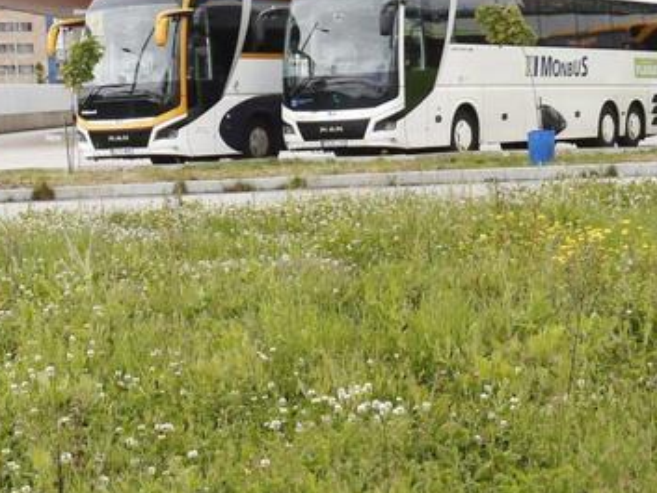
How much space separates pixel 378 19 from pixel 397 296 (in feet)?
52.0

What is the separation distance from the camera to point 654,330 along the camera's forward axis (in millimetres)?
5995

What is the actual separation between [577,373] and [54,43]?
73.7ft

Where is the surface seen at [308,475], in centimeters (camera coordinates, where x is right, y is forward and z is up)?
(-7, 425, -76)

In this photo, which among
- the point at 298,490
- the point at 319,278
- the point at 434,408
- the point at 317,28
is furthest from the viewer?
the point at 317,28

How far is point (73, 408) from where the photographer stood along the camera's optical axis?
5.23 meters

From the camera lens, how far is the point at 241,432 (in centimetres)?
490

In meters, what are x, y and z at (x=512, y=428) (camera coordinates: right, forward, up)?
(0.69, 4.73, -0.68)

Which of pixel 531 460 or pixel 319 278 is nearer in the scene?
pixel 531 460

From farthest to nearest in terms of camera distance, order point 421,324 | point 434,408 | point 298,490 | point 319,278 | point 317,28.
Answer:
point 317,28 > point 319,278 > point 421,324 > point 434,408 > point 298,490

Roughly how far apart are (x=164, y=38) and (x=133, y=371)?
19.1 metres

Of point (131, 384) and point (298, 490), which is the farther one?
point (131, 384)

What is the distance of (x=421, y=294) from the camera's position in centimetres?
693

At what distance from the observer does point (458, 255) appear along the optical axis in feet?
26.7

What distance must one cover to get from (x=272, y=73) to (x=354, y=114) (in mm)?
3940

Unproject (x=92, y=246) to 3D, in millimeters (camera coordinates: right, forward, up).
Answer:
(-1651, 9022, 3)

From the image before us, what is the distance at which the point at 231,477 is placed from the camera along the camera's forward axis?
433 centimetres

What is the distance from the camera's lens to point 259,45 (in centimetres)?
2557

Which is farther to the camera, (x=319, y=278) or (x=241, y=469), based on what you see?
(x=319, y=278)

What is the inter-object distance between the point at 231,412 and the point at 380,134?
17279 mm

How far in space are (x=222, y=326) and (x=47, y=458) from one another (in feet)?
6.32

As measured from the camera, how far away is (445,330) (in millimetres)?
5985

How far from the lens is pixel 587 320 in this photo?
232 inches
